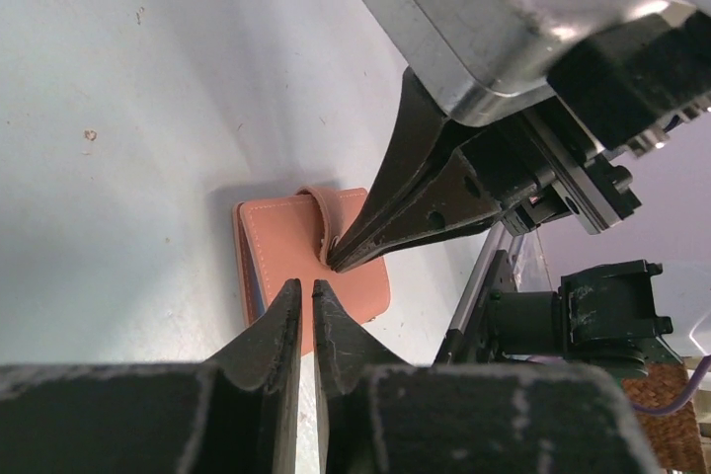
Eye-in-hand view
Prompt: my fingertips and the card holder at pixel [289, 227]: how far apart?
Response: 57 mm

